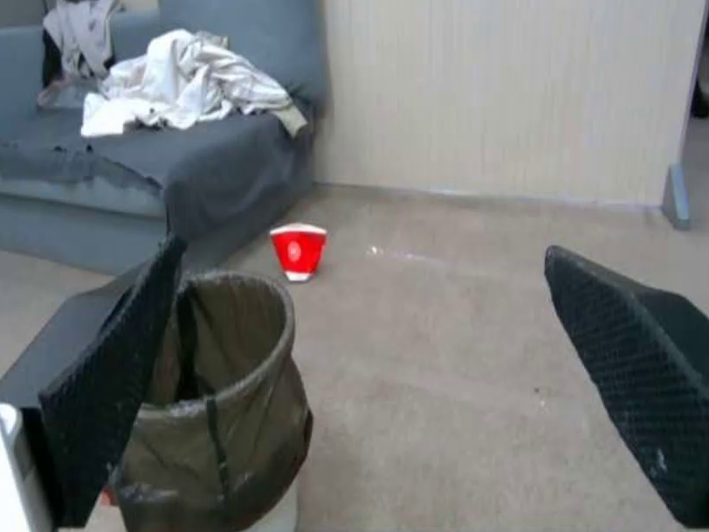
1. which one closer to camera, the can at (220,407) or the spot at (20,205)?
can at (220,407)
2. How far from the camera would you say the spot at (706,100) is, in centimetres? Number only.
217.7
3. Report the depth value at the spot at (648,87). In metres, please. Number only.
1.309
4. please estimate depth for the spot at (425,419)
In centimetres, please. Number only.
75.5
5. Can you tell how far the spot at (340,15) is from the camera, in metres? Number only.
1.526
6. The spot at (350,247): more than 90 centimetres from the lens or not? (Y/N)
Y
